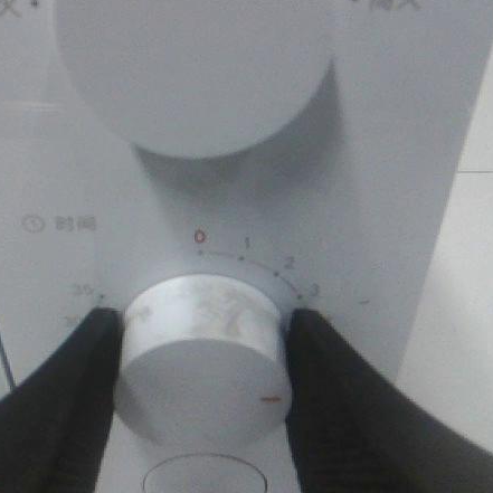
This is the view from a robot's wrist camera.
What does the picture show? A dark two-fingered gripper is at the lower of two round knobs on a light grey appliance panel with Chinese labels and a numbered dial.
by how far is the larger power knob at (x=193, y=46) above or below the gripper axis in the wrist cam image 0.066 m up
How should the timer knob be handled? Grip its sides and turn it gently.
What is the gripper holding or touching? The gripper's dark fingers are on either side of a round silver-white knob.
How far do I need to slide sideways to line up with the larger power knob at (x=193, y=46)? 0.002 m left
